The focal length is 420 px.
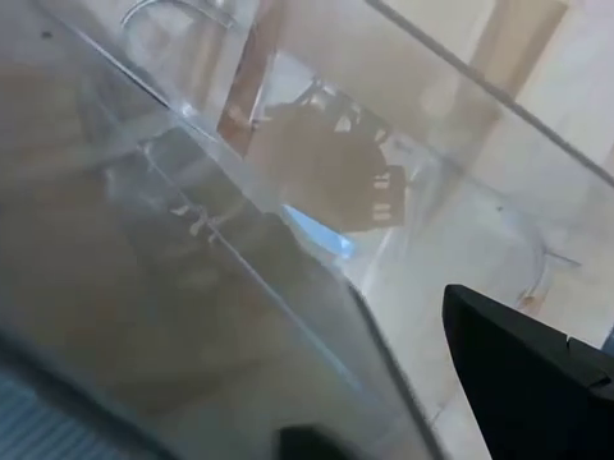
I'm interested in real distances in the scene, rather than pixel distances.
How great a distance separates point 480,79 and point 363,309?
0.399 feet

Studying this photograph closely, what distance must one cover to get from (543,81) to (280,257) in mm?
147

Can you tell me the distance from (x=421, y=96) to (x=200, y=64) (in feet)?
0.321

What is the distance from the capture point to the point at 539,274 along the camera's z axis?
0.205 m

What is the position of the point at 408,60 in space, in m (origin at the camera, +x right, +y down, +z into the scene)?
(0.045, -0.075, 0.181)

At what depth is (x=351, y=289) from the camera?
20.4cm

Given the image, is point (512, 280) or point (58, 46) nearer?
point (58, 46)

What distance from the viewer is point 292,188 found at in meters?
0.191

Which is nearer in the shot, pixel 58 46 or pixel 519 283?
pixel 58 46

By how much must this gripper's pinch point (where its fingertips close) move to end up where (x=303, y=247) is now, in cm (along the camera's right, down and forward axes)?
(-1.6, -1.2, 9.1)

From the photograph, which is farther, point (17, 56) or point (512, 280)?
point (512, 280)

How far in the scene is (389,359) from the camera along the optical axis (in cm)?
21.9

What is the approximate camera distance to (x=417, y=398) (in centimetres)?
21.7

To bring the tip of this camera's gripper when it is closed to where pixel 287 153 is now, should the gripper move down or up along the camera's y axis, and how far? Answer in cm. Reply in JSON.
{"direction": "up", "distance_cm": 5.4}

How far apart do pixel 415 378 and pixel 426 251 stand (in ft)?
0.228

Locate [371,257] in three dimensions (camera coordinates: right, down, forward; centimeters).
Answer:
(3.1, 1.3, 19.9)

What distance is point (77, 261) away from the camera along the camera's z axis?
0.657 ft

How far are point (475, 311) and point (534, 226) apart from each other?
0.449 feet

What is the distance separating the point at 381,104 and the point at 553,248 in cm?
11.4

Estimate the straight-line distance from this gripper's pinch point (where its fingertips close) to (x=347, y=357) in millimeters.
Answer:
122

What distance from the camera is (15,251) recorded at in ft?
0.645

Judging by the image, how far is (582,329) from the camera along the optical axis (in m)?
0.213

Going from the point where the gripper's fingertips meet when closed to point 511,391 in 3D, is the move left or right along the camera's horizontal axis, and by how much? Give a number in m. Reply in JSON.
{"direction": "right", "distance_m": 0.024}

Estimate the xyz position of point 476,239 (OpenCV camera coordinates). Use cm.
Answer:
(8.3, 0.5, 20.0)

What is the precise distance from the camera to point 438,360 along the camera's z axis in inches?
8.34
